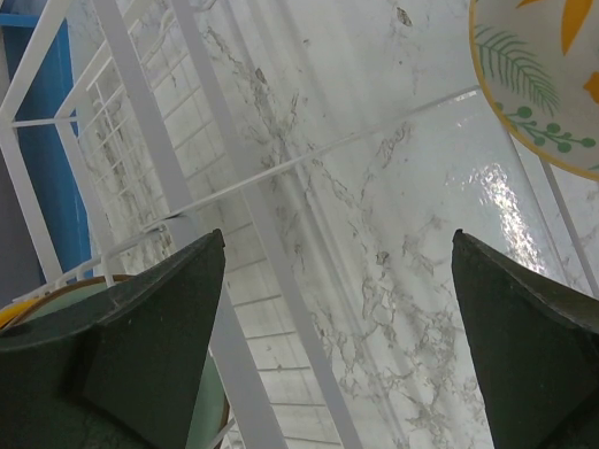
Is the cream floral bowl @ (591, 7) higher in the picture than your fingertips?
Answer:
Yes.
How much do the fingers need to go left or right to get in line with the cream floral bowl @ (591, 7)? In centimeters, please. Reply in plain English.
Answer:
Looks like 11 centimeters to the right.
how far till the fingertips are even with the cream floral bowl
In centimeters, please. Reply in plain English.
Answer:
About 9 centimeters along the axis.
